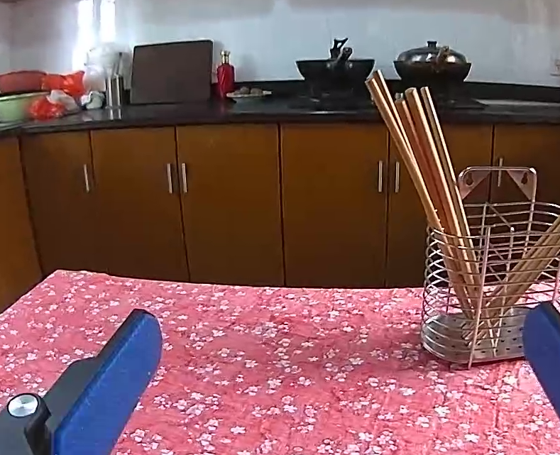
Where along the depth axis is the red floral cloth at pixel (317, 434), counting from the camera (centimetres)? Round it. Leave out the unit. 30
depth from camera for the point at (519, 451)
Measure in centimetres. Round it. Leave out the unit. 25
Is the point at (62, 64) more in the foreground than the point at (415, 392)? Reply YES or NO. NO
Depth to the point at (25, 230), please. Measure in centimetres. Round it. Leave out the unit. 171
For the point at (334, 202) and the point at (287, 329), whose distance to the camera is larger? point at (334, 202)
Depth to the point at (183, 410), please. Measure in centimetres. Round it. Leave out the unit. 33
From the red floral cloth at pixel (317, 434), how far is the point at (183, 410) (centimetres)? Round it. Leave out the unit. 11
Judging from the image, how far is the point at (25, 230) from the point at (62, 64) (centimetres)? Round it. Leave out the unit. 97
